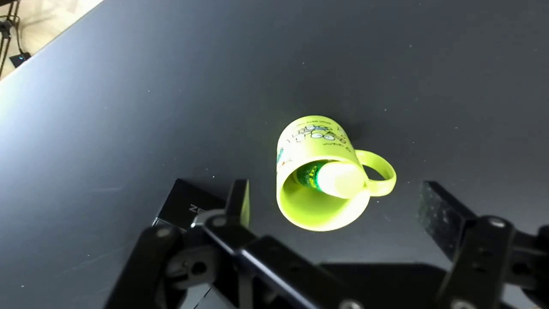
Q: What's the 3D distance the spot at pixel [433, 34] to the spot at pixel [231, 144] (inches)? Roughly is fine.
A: 10 in
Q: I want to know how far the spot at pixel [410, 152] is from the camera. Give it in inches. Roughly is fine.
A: 15 in
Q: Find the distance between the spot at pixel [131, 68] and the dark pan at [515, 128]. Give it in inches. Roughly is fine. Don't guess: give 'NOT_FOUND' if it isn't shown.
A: NOT_FOUND
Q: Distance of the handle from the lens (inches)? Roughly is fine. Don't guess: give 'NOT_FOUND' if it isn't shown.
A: 13 in
